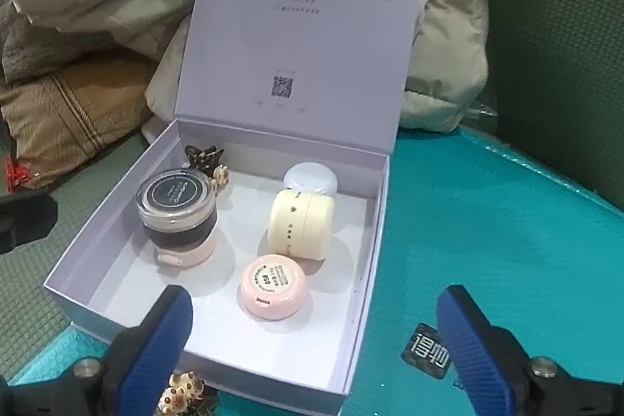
Before I do anything, I need to know how wide the small pink round compact at (x=274, y=281) is. I need it in m. Number only.
0.051

How far is the small pink round compact at (x=274, y=281) from me, looking through this camera, in m? Number only.
0.273

What's the camera's distance to the small jar at (x=175, y=201), in m? Number only.
0.284

